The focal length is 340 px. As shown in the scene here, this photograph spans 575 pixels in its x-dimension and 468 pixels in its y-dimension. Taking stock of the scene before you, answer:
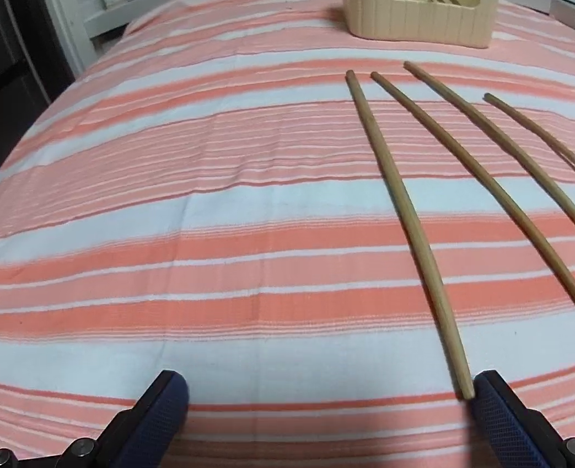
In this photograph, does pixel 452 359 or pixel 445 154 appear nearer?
pixel 452 359

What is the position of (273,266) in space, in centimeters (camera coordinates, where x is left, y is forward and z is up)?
(0.6, 14.0, -1.3)

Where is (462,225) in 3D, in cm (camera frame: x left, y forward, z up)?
(-7.9, 14.0, 0.5)

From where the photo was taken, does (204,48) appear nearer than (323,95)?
No

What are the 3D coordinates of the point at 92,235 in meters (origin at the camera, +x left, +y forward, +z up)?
(0.112, 0.172, 0.003)

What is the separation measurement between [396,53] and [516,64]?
0.133 metres

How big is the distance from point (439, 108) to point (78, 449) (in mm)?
252

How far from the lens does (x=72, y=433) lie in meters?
0.103

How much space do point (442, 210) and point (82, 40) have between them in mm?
828

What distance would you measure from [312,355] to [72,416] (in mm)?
107

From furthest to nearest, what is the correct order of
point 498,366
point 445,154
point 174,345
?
1. point 445,154
2. point 174,345
3. point 498,366

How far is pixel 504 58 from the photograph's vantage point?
0.272 metres

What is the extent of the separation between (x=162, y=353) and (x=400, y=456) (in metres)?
0.095

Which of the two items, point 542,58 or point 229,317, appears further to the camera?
point 542,58

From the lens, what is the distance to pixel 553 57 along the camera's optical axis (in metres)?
0.285

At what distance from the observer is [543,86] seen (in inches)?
9.09

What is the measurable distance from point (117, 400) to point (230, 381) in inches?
1.93

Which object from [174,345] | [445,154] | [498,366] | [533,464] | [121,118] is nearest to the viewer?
[533,464]

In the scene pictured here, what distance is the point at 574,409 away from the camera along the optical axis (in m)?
0.079

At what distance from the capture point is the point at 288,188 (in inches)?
6.64

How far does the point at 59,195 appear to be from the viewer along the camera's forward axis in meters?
0.206

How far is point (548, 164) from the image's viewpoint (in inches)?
6.40

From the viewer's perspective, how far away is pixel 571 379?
0.284ft
